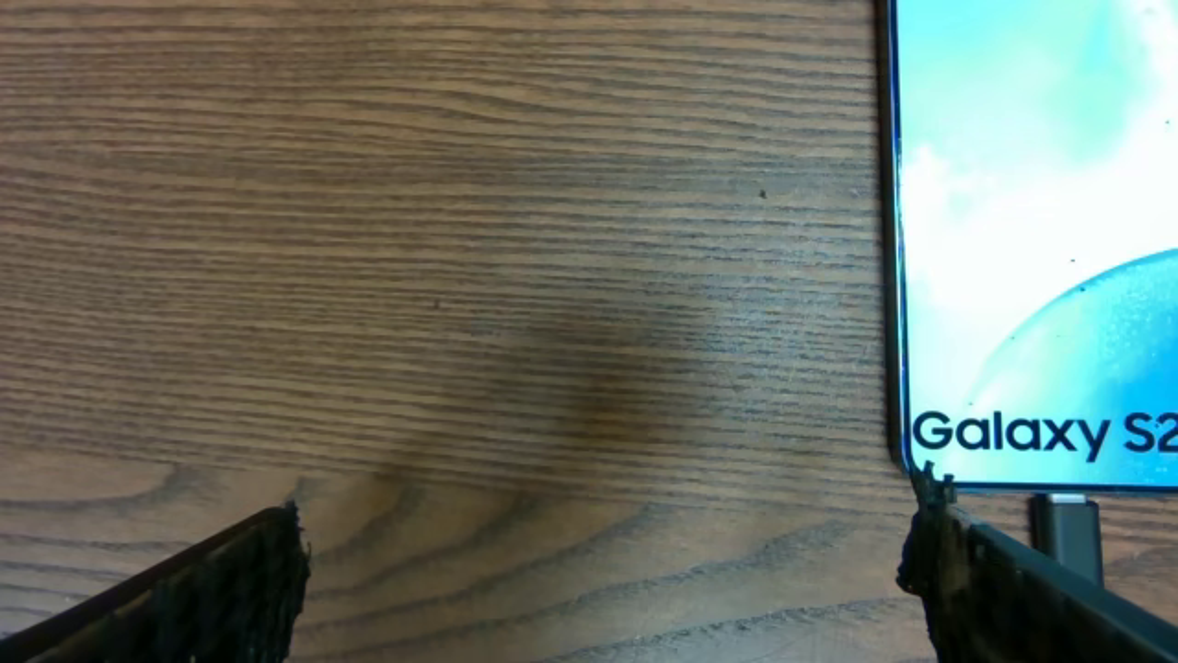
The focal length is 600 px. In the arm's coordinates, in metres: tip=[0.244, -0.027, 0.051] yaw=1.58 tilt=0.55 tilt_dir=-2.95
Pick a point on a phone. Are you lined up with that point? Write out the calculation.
Phone: pixel (1027, 100)
Spot straight below the gripper: (611, 482)
Offset right in the image ≈ 0.102 m
Offset up in the image ≈ 0.095 m
Image right, in the arm's axes = (cos(yaw), sin(yaw)) = (cos(1.58), sin(1.58)) = (-0.009, 1.000)
Image up, in the arm's axes = (-sin(yaw), cos(yaw)) = (-1.000, -0.009)
Move = offset right × image right + offset up × image up = 0.102 × (-0.009, 1.000) + 0.095 × (-1.000, -0.009) = (-0.096, 0.101) m
Target = tip + move = (0.244, -0.027) + (-0.096, 0.101) = (0.148, 0.074) m
Distance to move = √((-0.096)² + 0.101²) = 0.139 m
Lined up (within 0.02 m)? 0.139 ≥ 0.02, so no
